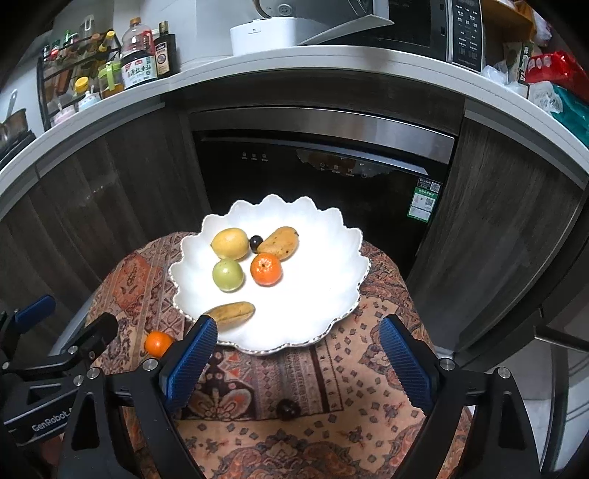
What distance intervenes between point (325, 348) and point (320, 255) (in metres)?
0.15

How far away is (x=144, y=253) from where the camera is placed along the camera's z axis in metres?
0.41

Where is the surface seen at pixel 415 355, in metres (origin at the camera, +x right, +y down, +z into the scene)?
(0.046, 0.040, 0.074)

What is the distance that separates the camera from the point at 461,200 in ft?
1.06

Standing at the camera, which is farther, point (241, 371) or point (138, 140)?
point (138, 140)

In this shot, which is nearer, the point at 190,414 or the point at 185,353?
the point at 185,353

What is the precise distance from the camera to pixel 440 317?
54.1 cm

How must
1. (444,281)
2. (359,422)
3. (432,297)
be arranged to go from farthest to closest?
1. (432,297)
2. (444,281)
3. (359,422)

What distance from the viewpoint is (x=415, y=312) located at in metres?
0.31

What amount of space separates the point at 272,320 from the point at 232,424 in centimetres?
15.5

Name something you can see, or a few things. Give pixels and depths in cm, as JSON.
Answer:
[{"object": "small spotted banana", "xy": [232, 313], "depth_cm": 26.7}, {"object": "mango", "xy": [281, 241], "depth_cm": 36.5}, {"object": "white scalloped plate", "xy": [313, 294], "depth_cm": 33.3}, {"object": "yellow fruit", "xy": [230, 244], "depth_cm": 35.1}, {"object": "dark grape", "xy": [255, 241], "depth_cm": 37.9}]

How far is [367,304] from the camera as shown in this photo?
12.68 inches

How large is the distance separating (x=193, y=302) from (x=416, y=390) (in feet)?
0.95

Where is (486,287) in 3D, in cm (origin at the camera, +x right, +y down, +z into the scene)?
(45.2, 8.1, 40.2)

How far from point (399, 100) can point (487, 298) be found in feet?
1.63

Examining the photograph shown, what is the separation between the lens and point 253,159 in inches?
18.72

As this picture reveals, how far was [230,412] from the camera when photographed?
22.0 cm

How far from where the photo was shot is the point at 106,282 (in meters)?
0.36
